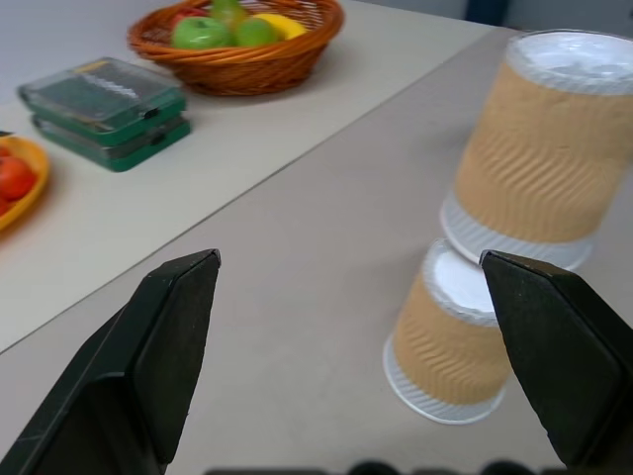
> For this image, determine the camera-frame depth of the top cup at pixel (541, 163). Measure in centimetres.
13.6
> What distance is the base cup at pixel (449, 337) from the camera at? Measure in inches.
6.7
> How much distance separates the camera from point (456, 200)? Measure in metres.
0.176
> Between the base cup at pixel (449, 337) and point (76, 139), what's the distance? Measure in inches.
15.7
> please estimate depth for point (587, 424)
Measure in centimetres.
6.5
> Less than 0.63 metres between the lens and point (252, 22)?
Yes.
